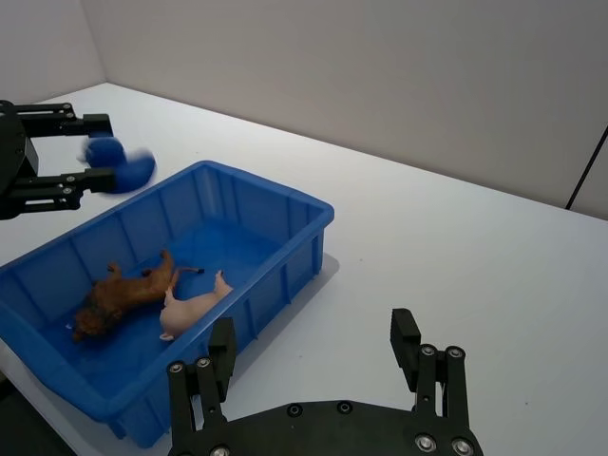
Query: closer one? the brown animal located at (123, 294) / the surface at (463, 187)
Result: The brown animal located at (123, 294).
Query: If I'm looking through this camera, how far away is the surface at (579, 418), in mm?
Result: 257 millimetres.
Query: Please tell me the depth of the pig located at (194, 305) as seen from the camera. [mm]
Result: 313 millimetres.
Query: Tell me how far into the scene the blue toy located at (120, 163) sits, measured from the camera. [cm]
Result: 27.6 centimetres.
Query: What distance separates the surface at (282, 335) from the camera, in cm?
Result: 31.8 centimetres.
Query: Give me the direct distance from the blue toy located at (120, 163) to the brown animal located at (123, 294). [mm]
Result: 119 millimetres.
